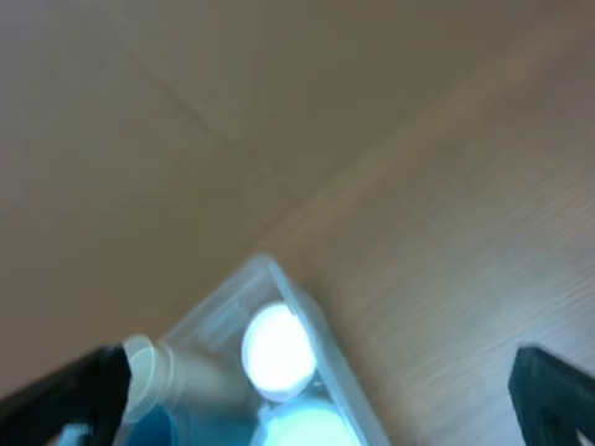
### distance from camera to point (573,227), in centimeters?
48.2

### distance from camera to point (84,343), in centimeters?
86.6

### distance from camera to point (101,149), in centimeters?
58.6

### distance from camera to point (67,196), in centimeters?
61.9

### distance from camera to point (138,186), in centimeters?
64.7

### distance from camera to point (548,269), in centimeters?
47.8

